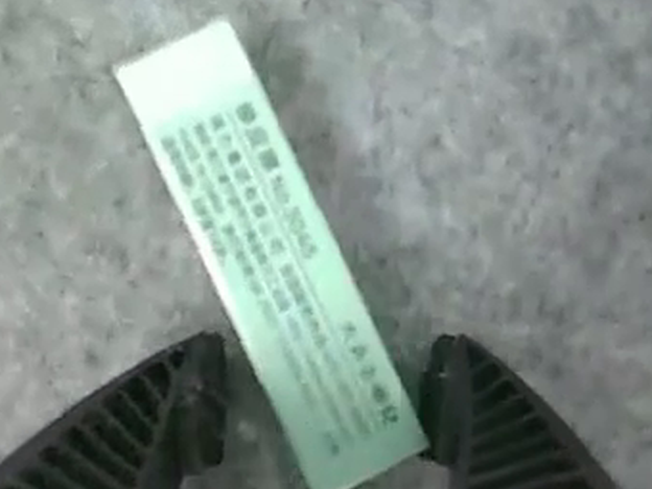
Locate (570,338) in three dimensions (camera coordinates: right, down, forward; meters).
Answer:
(0.035, 0.014, 0.127)

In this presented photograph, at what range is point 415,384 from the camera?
0.124 m

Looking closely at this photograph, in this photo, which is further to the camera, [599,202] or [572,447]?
[599,202]

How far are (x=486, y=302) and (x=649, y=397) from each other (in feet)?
0.092

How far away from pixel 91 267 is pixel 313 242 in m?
0.030

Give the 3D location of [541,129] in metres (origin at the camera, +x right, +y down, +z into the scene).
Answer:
(0.031, -0.017, 0.126)

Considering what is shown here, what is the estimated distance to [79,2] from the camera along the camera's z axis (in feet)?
0.380

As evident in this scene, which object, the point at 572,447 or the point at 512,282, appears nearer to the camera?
the point at 572,447

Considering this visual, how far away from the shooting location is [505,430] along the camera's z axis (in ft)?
0.347

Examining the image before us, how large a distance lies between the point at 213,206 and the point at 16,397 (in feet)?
0.120

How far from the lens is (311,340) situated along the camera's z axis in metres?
0.117

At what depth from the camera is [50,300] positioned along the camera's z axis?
0.379 feet

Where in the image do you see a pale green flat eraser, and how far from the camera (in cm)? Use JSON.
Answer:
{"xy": [269, 261], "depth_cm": 11.6}

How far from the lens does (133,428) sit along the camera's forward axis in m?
0.103

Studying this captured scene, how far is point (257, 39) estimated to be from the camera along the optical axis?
12.0cm

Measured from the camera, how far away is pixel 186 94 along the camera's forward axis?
0.114m

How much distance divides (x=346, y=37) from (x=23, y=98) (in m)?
0.045
